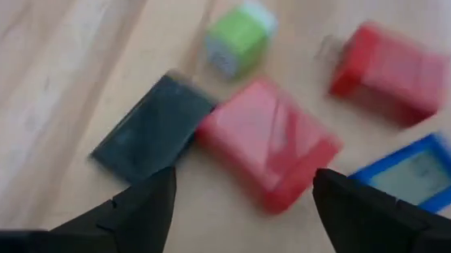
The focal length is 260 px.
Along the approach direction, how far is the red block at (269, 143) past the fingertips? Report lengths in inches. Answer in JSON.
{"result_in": 0.7}

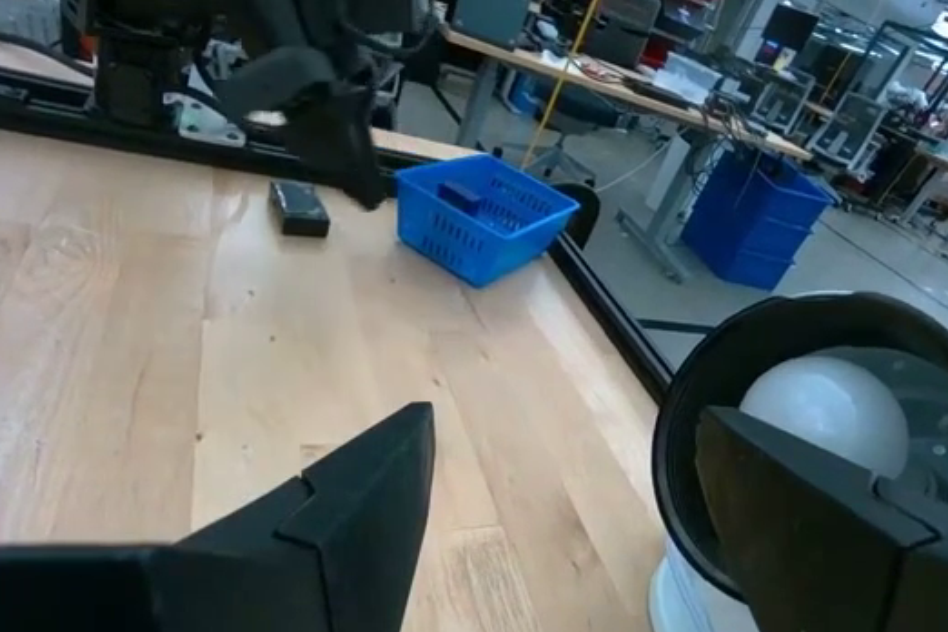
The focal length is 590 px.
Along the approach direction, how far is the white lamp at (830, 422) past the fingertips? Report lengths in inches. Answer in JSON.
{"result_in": 3.0}

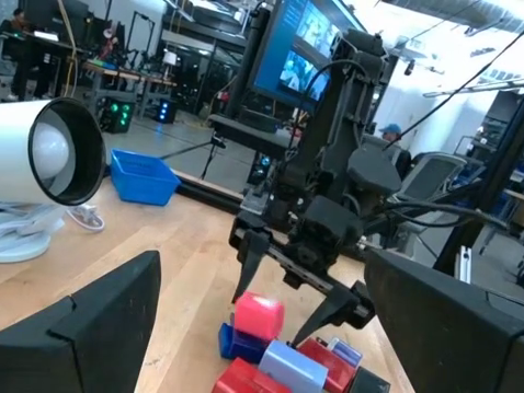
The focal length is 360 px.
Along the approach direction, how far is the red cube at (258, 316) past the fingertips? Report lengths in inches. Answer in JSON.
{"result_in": 6.9}

